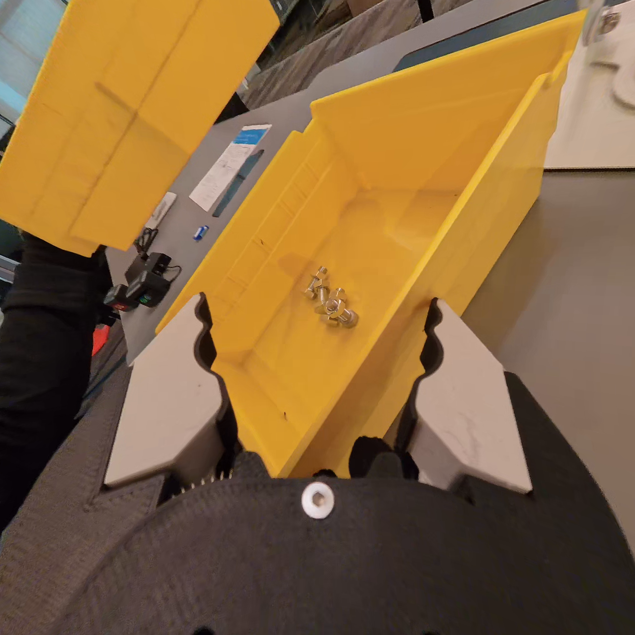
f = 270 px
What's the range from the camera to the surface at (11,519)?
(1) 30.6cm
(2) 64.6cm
(1)
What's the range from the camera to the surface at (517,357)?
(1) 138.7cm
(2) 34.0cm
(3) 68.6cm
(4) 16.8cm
(4)
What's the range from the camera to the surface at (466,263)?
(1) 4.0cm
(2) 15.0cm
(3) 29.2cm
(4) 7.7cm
(2)
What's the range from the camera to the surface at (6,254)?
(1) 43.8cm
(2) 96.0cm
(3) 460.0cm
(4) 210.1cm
(4)
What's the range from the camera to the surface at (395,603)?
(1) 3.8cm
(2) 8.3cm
(1)
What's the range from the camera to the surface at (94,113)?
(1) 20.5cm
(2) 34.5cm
(1)
